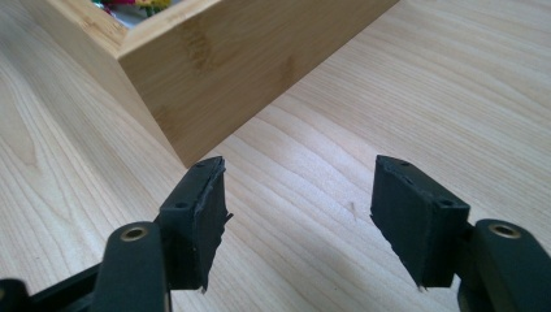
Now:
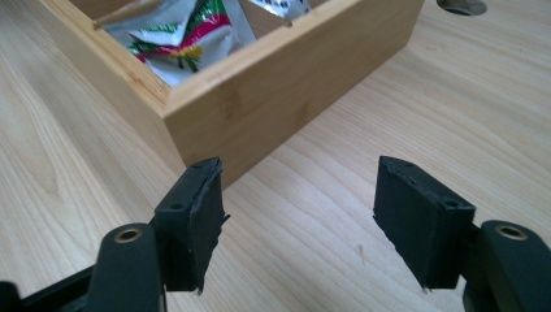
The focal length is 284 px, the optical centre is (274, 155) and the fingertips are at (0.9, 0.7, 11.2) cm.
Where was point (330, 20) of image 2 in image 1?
out of view
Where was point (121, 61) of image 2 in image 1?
[77, 8]
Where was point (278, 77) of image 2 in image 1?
[253, 22]
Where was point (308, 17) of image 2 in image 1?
out of view
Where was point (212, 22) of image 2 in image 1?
out of view
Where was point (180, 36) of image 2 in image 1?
out of view
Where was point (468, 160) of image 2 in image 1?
[471, 110]
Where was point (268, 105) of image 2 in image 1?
[245, 56]
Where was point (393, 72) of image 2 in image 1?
[388, 25]
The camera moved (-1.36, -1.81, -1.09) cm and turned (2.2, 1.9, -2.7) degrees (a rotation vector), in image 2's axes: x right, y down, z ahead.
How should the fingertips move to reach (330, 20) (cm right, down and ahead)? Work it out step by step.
Same point in image 1: out of view, so can't triangulate
Estimated depth: about 14.9 cm
Right of the camera = (x - centre x) * depth / focal length = (330 - 274) * 14.9 / 284 = 2.9 cm
Down from the camera = (y - centre y) * depth / focal length = (20 - 155) * 14.9 / 284 = -7.1 cm
From the fingertips = (right, down, depth) - fingertips = (2.9, -7.1, 14.9) - (0.9, 0.7, 11.2) = (2.0, -7.8, 3.7) cm
Between the fingers? no
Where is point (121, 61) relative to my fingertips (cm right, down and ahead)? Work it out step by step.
Same point in image 1: (77, 8)
Lens distortion: small
With the camera's turn undone = (77, 8) rotated by (-2.2, -1.9, 2.7) degrees = (74, 9)
Shift in y = 9 - 61 = -52 px
Pixels from centre = 9 - 155 = -146 px
Depth = (focal length * move down - pixels from centre * move ahead) / shift = (284 * (-1.81) - (-146) * (-1.09)) / (-52) = (-514.04 - 159.14) / (-52) = -673.18 / (-52) = 12.9 cm
Right of the camera = (x - centre x) * depth / focal length = (121 - 274) * 12.9 / 284 = -6.9 cm
Down from the camera = (y - centre y) * depth / focal length = (61 - 155) * 12.9 / 284 = -4.3 cm
From the fingertips = (right, down, depth) - fingertips = (-6.9, -4.3, 12.9) - (0.9, 0.7, 11.2) = (-7.8, -5.0, 1.7) cm
Between the fingers? no
